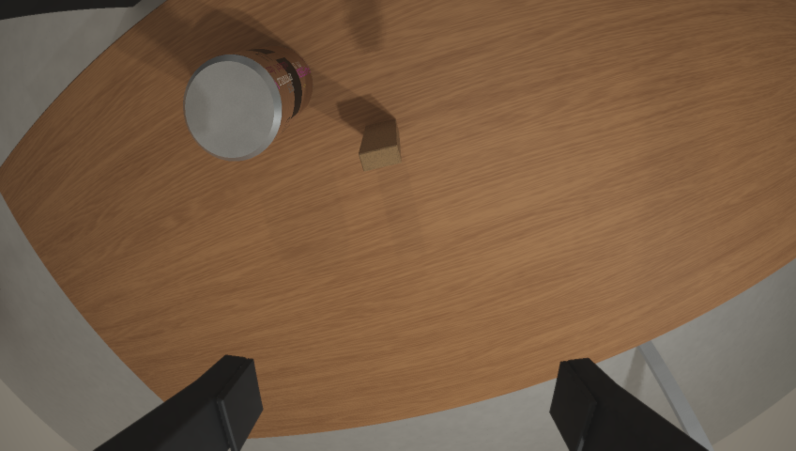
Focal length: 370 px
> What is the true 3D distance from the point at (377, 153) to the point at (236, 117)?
around 0.102 meters
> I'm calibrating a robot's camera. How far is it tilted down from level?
around 60°
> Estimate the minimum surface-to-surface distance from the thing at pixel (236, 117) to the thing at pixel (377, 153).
around 0.057 meters
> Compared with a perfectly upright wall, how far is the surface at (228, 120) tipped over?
around 90°
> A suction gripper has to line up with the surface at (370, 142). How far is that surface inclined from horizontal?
around 90°
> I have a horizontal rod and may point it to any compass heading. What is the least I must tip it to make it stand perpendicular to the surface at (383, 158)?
around 90°
